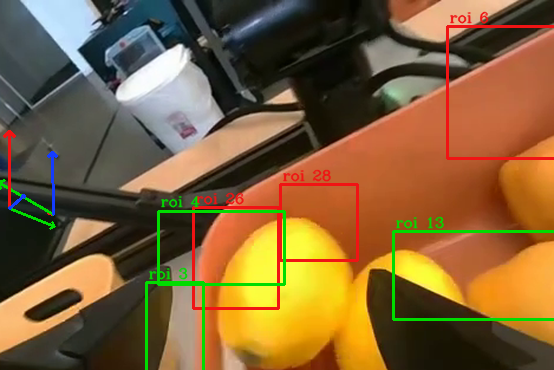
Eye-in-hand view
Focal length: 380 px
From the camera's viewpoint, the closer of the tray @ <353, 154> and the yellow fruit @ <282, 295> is the yellow fruit.
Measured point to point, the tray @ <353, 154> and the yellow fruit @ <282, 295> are 8 cm apart.
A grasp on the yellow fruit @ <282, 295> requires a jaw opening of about 6 cm.
